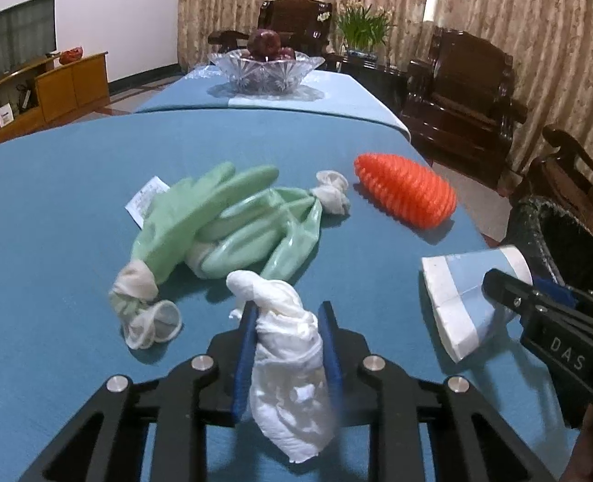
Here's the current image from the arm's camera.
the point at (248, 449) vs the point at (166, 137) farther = point at (166, 137)
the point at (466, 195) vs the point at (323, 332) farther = point at (466, 195)
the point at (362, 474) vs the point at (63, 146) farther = point at (63, 146)
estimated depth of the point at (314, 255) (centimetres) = 22.5
